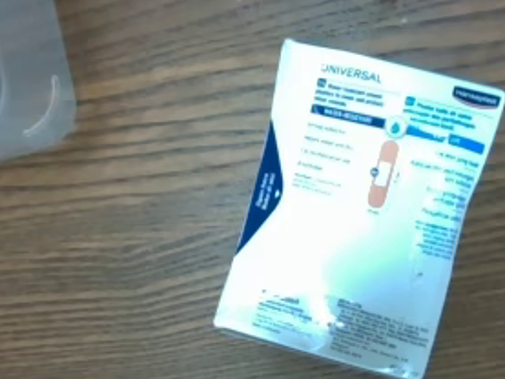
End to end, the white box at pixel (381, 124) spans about 10.6 centimetres.
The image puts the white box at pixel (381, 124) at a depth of 20.6 centimetres.
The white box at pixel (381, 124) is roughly 7.3 centimetres across.
